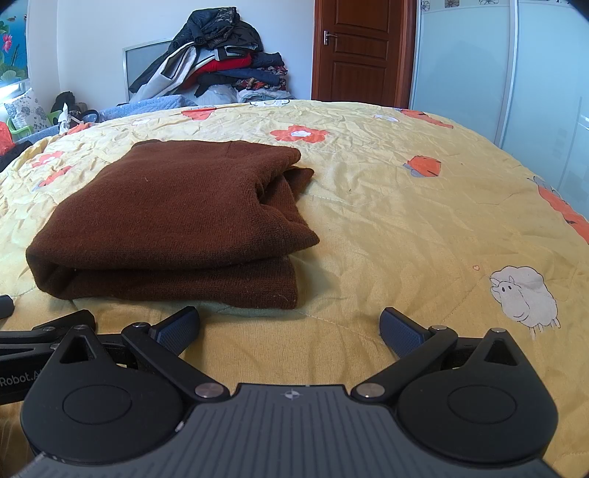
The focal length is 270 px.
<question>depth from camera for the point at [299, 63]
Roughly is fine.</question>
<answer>1986 millimetres</answer>
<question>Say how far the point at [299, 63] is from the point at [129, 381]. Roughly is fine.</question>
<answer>2522 millimetres</answer>
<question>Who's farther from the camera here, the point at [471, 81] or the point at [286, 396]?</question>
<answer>the point at [471, 81]</answer>
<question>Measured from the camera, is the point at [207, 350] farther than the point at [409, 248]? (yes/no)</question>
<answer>no</answer>
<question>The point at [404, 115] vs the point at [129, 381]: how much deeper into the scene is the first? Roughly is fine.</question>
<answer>552 millimetres</answer>
